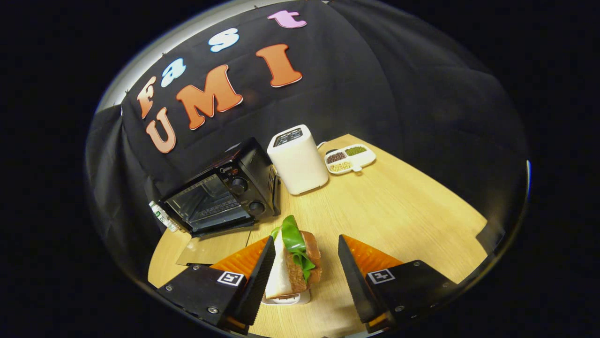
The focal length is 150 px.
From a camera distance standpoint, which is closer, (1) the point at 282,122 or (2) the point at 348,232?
(2) the point at 348,232

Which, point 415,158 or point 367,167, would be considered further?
point 415,158

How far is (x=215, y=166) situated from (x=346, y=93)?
2.166ft

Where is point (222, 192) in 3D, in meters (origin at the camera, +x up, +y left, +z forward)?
(-0.070, 0.287, 0.482)

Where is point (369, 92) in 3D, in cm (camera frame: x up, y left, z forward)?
(46.9, -32.2, 60.8)

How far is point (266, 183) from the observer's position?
14.48 inches

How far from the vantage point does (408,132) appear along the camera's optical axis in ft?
2.09

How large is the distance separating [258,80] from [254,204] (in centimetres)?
60.8

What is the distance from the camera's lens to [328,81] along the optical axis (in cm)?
57.5

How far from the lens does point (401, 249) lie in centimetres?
17.7

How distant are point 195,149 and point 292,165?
2.113ft

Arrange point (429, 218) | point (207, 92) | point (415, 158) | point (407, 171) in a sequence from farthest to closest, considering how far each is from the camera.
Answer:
point (415, 158) > point (207, 92) > point (407, 171) > point (429, 218)

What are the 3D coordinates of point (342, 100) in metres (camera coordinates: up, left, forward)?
(0.401, -0.179, 0.628)

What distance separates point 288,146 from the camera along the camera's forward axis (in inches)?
12.86

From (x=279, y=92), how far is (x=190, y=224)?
0.68 m

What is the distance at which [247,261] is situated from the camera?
0.09 meters

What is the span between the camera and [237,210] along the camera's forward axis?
14.24 inches

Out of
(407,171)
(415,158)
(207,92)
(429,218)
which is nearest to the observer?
(429,218)

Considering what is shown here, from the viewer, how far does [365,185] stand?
33.4 centimetres

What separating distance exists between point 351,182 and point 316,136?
0.42 m

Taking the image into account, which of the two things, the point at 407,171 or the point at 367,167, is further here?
the point at 367,167

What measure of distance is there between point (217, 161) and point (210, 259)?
28.4 cm

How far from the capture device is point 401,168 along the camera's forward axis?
13.04 inches
